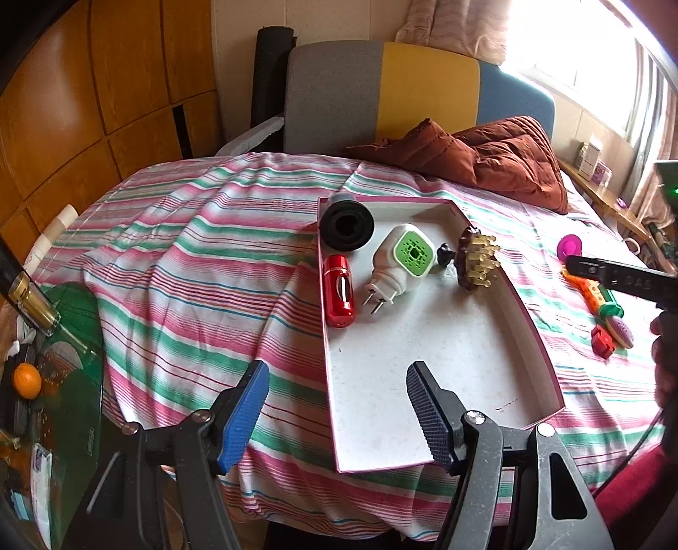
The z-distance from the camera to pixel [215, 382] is 18.9 centimetres.
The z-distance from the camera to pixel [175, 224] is 34.6 centimetres.
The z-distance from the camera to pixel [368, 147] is 45.5 centimetres.
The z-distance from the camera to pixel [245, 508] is 13.3 centimetres.
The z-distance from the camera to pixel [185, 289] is 25.9 centimetres.
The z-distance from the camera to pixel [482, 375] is 19.1 centimetres.
